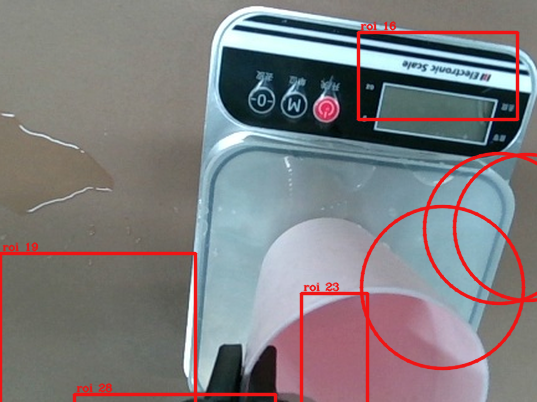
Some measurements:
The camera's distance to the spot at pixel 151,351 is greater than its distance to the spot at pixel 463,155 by 60 mm.
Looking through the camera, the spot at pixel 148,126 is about 234 mm away.
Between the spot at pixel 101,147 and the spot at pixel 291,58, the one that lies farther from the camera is the spot at pixel 101,147.
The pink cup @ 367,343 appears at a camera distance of 206 mm.
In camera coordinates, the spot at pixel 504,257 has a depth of 265 mm.
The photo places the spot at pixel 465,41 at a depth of 204 mm.
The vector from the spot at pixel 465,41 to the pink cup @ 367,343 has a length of 137 mm.
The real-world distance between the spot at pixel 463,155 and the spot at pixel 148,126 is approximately 150 mm.
